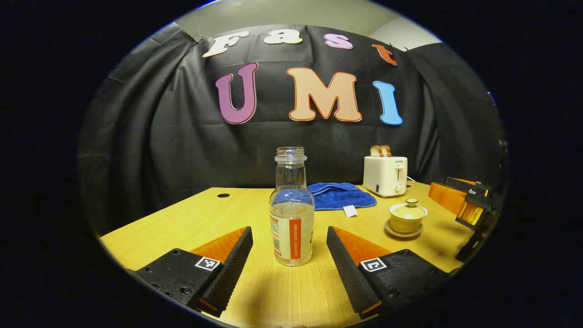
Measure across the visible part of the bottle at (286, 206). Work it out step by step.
True size ≈ 5.2 cm
Edge pixels: (270, 206), (314, 206)
Apparent size = 314 − 270 = 44 px
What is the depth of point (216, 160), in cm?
61.6
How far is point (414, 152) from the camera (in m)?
0.588
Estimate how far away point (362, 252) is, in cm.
8.4
